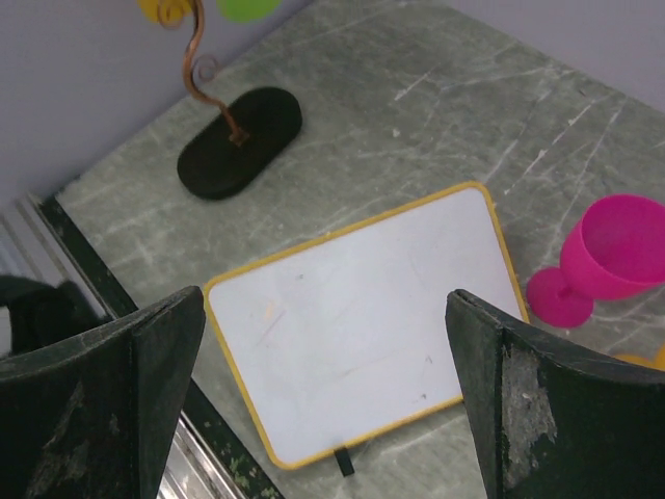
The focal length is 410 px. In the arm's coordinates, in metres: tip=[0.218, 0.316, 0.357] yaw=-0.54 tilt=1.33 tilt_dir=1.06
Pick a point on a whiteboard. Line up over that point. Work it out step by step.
Whiteboard: pixel (353, 322)
Going straight down, the gripper lands at: (372, 388)
Offset right in the picture ≈ -0.016 m
Offset up in the picture ≈ 0.057 m
Picture right, in the arm's axes = (cos(yaw), sin(yaw)) = (cos(-0.54), sin(-0.54)) = (0.858, -0.514)
Picture up, in the arm's axes = (-sin(yaw), cos(yaw)) = (0.514, 0.858)
Move = offset right × picture right + offset up × picture up = -0.016 × (0.858, -0.514) + 0.057 × (0.514, 0.858) = (0.016, 0.057) m
New position = tip + move = (0.218, 0.316) + (0.016, 0.057) = (0.234, 0.373) m
Distance to move = √(0.016² + 0.057²) = 0.059 m
Already lined up (within 0.02 m)? 0.059 ≥ 0.02, so no
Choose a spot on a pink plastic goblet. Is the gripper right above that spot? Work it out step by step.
Pink plastic goblet: pixel (613, 255)
Going straight down, the gripper lands at: (372, 388)
Offset right in the picture ≈ 0.239 m
Offset up in the picture ≈ 0.114 m
Picture right, in the arm's axes = (cos(yaw), sin(yaw)) = (cos(-0.54), sin(-0.54)) = (0.858, -0.514)
Picture up, in the arm's axes = (-sin(yaw), cos(yaw)) = (0.514, 0.858)
Move = offset right × picture right + offset up × picture up = 0.239 × (0.858, -0.514) + 0.114 × (0.514, 0.858) = (0.264, -0.025) m
New position = tip + move = (0.218, 0.316) + (0.264, -0.025) = (0.482, 0.291) m
Distance to move = √(0.264² + (-0.025)²) = 0.265 m
Lined up (within 0.02 m)? 0.265 ≥ 0.02, so no
